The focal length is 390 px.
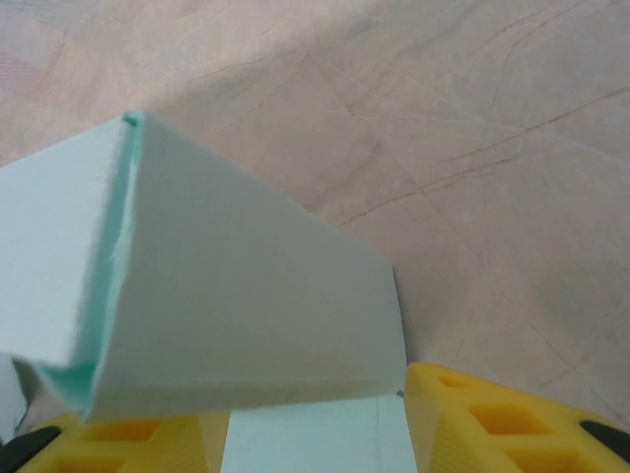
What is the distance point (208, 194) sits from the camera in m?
0.068

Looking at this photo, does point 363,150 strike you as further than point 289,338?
Yes

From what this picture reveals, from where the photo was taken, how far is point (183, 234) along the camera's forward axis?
0.061 metres

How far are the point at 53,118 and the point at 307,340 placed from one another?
33.0 centimetres

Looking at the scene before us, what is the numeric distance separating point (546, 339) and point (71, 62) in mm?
365

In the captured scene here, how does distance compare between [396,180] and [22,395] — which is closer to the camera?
[396,180]

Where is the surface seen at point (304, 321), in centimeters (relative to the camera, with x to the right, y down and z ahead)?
(-0.1, 1.8, 8.3)

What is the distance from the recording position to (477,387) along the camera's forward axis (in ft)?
0.246

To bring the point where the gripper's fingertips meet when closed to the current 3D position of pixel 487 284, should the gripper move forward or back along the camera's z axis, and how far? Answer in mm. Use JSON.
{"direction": "forward", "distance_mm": 27}

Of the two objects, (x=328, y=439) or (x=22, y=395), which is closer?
(x=328, y=439)

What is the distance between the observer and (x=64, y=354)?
0.049 m

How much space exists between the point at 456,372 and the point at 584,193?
68 mm

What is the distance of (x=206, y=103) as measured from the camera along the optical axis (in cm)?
20.6

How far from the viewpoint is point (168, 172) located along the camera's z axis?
0.202 feet

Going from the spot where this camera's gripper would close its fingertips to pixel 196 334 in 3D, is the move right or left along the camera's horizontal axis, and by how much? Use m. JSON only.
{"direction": "left", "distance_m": 0.019}

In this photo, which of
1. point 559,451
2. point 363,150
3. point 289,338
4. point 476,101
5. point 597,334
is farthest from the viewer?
point 363,150

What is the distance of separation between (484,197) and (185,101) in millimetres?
169

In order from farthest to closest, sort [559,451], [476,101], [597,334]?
1. [476,101]
2. [597,334]
3. [559,451]

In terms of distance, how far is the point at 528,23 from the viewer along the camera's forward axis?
123 mm

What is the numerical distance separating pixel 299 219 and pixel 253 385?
0.130 feet

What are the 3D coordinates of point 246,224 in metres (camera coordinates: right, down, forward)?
(-0.012, -0.003, 0.074)

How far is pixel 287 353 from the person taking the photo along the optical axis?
0.076 meters

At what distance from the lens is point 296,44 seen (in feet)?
0.578

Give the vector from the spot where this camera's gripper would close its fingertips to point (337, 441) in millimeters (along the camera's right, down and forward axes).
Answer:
(8, 39, 47)

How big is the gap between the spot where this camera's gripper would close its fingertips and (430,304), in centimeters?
5.4

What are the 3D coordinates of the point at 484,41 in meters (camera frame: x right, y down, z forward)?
(0.059, -0.066, 0.130)
